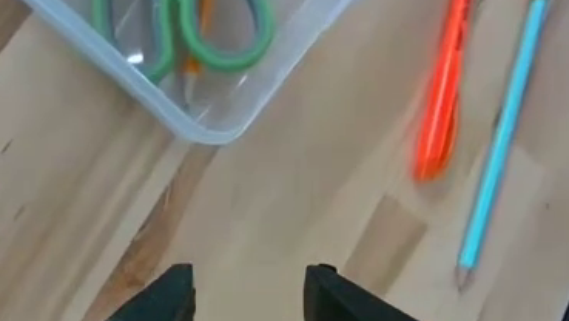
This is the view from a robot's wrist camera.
Pixel x=144, y=304 sits 78 millimeters from the camera.
From the look of it, pixel x=259, y=165 is 231 millimeters from the camera.
Pixel x=568, y=118 lies at roughly 311 millimeters from the camera.
From where the picture was taken, pixel x=232, y=113 is about 227 millimeters away.
The distance from the camera to pixel x=278, y=219 is 231 millimeters.
The range from the camera to pixel x=236, y=28 is 234 millimeters.
From the look of it, pixel x=509, y=145 is 291 millimeters from the camera.
